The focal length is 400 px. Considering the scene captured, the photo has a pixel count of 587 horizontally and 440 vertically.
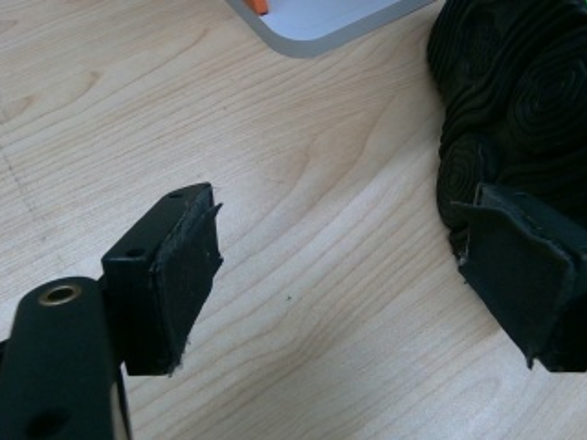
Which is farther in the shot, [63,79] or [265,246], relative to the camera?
[63,79]

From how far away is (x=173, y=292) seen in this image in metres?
0.079

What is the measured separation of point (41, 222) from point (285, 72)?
0.454 feet

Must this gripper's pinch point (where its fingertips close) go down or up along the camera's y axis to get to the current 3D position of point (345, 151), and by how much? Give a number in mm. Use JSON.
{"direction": "up", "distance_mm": 30}

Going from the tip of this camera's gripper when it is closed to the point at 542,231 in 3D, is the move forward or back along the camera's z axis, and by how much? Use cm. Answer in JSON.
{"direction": "back", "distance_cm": 3.1}

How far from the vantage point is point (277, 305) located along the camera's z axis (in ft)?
0.533

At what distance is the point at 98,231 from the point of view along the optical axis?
0.174 meters

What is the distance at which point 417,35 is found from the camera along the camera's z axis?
23.5cm

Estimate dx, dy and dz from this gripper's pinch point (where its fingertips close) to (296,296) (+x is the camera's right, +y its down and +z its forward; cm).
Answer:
(-1.0, 3.6, 5.7)

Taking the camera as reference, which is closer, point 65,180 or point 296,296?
point 296,296

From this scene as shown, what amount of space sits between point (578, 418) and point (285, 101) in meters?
0.191

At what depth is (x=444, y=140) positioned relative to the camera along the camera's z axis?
0.181m

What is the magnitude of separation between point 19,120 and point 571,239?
229 millimetres

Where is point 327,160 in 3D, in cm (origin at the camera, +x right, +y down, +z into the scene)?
(1.7, -2.9, 19.4)

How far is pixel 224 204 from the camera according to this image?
18.2cm

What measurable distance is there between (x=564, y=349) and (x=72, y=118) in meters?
0.217

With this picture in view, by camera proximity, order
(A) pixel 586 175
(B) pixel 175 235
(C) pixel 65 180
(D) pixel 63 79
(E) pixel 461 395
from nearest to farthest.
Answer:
(B) pixel 175 235, (A) pixel 586 175, (E) pixel 461 395, (C) pixel 65 180, (D) pixel 63 79

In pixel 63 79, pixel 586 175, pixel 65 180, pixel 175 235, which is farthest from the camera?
pixel 63 79

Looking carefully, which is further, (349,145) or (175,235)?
(349,145)

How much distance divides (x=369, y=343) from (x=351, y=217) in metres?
0.056

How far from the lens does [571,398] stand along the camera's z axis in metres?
0.149

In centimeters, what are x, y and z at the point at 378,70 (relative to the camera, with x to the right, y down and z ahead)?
(4.8, -8.4, 22.2)

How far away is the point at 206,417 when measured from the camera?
144 mm

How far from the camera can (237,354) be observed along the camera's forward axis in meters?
0.154

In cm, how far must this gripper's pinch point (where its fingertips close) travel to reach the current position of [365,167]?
9.1

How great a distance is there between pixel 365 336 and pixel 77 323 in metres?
0.116

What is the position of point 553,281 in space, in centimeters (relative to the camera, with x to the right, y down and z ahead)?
(4.9, 1.2, 7.1)
